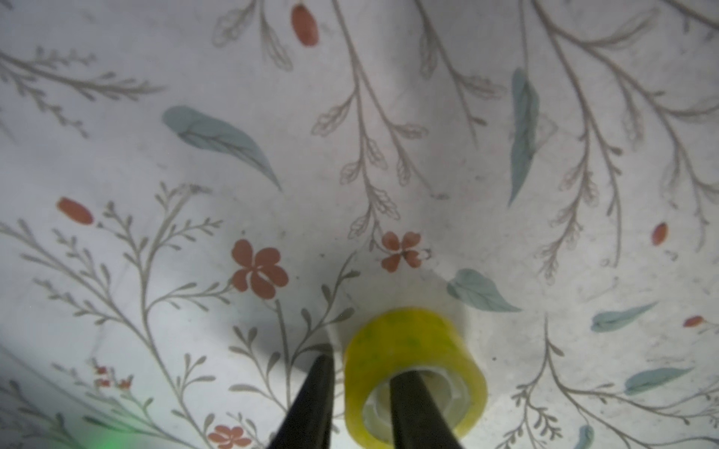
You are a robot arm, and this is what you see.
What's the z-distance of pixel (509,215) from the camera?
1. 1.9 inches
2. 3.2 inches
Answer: 2
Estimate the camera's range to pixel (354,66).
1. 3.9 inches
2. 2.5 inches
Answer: 2
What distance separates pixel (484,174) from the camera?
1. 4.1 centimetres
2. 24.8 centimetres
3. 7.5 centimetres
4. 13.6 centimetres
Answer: 3
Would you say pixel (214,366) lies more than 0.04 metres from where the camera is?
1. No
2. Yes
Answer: 2
